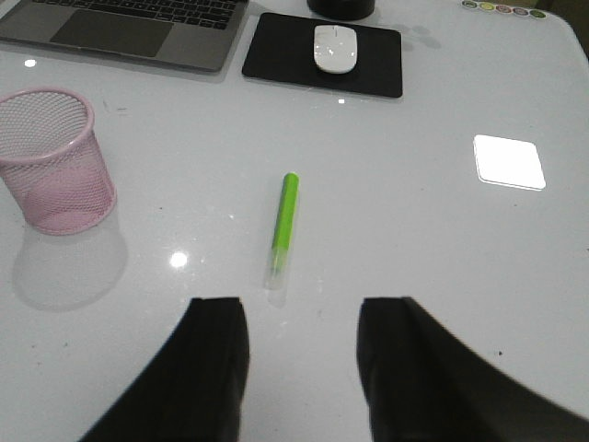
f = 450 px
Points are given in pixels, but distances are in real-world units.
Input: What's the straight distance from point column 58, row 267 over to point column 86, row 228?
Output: around 4.2 cm
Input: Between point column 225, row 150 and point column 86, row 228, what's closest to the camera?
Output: point column 86, row 228
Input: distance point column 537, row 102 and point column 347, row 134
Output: around 26.8 cm
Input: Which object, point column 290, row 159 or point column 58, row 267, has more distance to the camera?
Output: point column 290, row 159
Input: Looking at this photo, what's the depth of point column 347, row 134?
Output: around 52.7 cm
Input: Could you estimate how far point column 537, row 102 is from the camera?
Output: around 59.4 cm
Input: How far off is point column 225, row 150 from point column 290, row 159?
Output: around 7.1 cm
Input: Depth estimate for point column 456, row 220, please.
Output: around 45.9 cm
